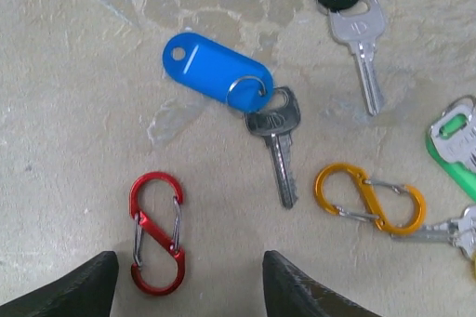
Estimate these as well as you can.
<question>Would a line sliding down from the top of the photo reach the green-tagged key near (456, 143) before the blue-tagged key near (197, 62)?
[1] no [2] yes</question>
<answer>[1]</answer>
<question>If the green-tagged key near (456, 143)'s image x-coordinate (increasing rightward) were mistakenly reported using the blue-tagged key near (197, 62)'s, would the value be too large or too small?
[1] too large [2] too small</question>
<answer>[2]</answer>
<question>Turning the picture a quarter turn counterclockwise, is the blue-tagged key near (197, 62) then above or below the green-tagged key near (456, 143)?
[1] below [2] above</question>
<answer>[1]</answer>
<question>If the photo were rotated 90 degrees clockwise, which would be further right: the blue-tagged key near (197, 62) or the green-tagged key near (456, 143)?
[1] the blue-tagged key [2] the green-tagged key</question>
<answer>[1]</answer>
